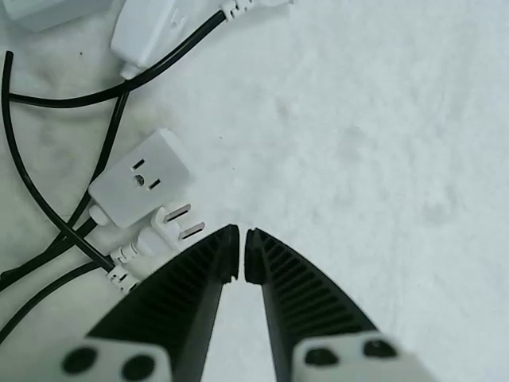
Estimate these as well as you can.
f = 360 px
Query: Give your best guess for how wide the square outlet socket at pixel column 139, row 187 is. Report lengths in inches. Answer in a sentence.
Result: To fit around the square outlet socket at pixel column 139, row 187, the fingers should spread 1.2 in.
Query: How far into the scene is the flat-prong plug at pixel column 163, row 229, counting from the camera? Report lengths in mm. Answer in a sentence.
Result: The flat-prong plug at pixel column 163, row 229 sits 180 mm from the camera.
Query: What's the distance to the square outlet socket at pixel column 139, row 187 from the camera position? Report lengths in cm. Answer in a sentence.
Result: The square outlet socket at pixel column 139, row 187 is at a depth of 17.3 cm.
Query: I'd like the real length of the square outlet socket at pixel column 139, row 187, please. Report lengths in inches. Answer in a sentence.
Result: End to end, the square outlet socket at pixel column 139, row 187 spans about 1.9 in.
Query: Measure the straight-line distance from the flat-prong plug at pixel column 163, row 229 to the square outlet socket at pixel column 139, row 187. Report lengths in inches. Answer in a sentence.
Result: The segment joining the flat-prong plug at pixel column 163, row 229 and the square outlet socket at pixel column 139, row 187 has a length of 0.9 in.
